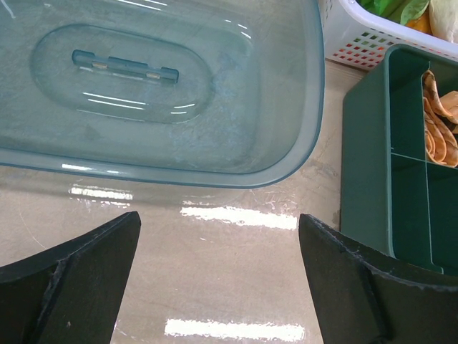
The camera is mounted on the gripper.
**How far is the green compartment tray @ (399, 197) from my fingertips? Give it in millimetres.**
Roughly 250 mm.

